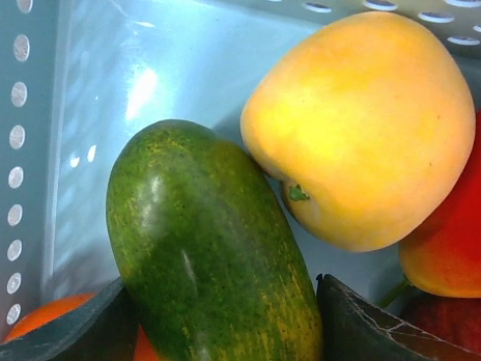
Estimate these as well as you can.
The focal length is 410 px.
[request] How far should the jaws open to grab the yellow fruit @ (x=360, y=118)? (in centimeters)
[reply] around 5.5 centimeters
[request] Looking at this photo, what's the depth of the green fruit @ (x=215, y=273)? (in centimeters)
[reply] around 10.5 centimeters
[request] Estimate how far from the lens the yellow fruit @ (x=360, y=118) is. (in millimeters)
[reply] around 99 millimeters
